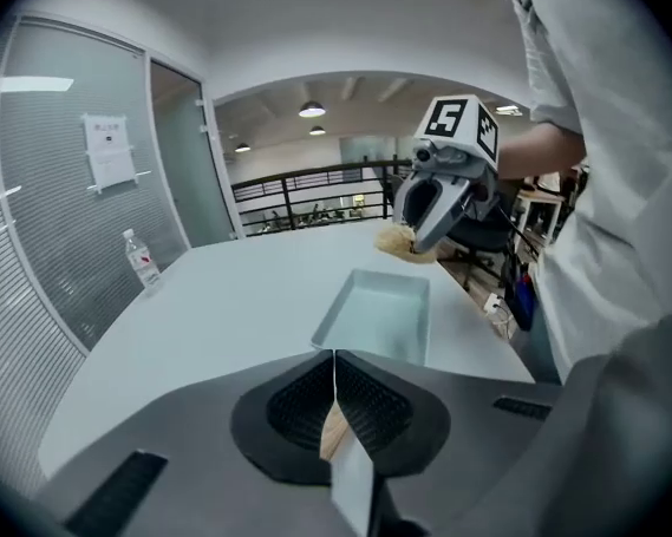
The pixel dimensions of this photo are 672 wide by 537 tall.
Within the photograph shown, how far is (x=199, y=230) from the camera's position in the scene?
156.1 cm

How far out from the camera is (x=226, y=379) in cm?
6.6

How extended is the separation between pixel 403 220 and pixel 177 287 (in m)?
0.631

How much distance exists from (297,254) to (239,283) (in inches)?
7.16

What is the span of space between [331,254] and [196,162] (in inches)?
77.12

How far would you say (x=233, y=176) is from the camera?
2.961 m

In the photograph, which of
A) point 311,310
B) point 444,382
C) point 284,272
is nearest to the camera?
point 444,382

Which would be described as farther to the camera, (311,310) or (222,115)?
(222,115)

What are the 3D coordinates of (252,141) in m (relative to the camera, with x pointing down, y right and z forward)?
(-2.390, -1.560, 2.689)

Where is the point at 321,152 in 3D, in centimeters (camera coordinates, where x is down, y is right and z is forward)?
(-228.0, -27.0, 310.4)

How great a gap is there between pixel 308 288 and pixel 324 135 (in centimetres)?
362.6

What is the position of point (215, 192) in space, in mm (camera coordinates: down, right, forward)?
(-826, -1315, 1623)

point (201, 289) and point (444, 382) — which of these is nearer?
point (444, 382)

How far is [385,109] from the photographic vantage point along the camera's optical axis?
268.3cm

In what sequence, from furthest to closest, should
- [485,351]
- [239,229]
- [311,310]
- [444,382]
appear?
[239,229]
[311,310]
[485,351]
[444,382]

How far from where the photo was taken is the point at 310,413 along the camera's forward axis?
82 mm

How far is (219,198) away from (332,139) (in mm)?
2504

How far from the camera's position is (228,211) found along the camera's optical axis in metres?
1.802

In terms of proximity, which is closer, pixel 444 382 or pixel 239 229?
pixel 444 382

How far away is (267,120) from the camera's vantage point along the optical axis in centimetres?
249.9

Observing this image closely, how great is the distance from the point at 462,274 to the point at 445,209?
1657 mm

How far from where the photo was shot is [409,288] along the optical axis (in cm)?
32.8

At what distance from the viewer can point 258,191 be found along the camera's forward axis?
7.548 feet
